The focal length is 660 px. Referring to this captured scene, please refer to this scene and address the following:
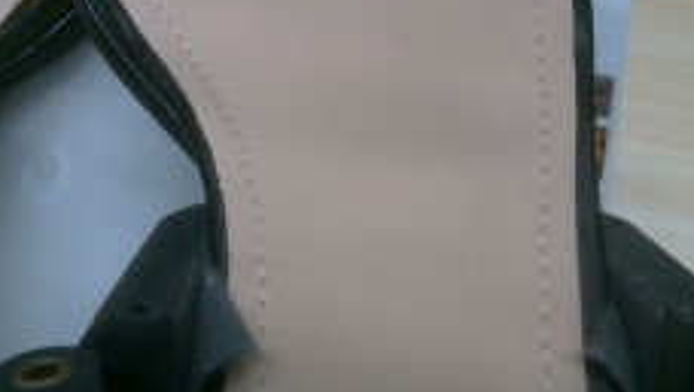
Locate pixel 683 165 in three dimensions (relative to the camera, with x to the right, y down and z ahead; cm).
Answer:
(16.8, -1.5, 33.6)

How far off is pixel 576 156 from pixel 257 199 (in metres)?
0.04

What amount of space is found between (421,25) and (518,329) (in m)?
0.04

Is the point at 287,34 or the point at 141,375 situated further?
the point at 287,34

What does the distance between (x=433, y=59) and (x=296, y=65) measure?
1.8cm

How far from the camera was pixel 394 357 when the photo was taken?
75 mm

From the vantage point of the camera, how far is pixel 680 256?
0.32 metres

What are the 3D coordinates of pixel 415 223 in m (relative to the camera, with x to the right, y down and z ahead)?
(0.008, 0.003, 0.081)

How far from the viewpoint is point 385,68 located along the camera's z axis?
87 millimetres

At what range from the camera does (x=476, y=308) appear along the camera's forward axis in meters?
0.08

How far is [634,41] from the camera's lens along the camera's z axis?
35.1 centimetres

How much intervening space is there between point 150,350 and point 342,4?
0.05 m

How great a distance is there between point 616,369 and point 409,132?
0.04 metres

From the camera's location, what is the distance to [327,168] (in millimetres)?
83

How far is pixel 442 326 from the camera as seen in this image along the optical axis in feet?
0.25

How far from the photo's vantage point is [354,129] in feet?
0.28

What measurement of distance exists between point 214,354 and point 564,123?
0.05m

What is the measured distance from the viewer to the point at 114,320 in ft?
0.21

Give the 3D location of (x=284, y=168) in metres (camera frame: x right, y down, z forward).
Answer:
(-0.008, -0.003, 0.082)
